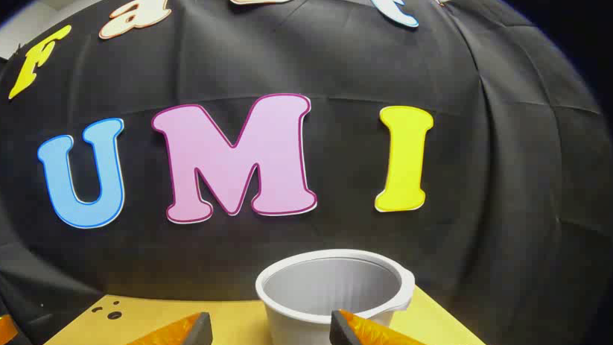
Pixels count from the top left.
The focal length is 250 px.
1. Depth to the spot at pixel (124,203), please. Report lengths in centimetres. A rough figure will do. Reply in plain English.
I'd estimate 49 cm.
2. Determine whether the spot at pixel (112,86) is located at a distance greater than 29 cm from the camera.
Yes
3. What depth does the camera see the spot at pixel (77,211) at? Report lengths in centimetres. A rough figure will do. Reply in plain English.
Somewhere near 45 cm.
4. Depth reading at the spot at pixel (106,220)? Report lengths in centimetres. A rough figure will do. Reply in plain English.
I'd estimate 47 cm.
5. I'd like the distance from the camera to the spot at pixel (152,262). Report lengths in centimetres. A rough figure will do. Reply in plain English.
Looks like 52 cm.
6. What's the camera depth reading for the spot at pixel (313,222)? Report lengths in centimetres. A rough figure will do. Reply in plain English.
Roughly 57 cm from the viewpoint.
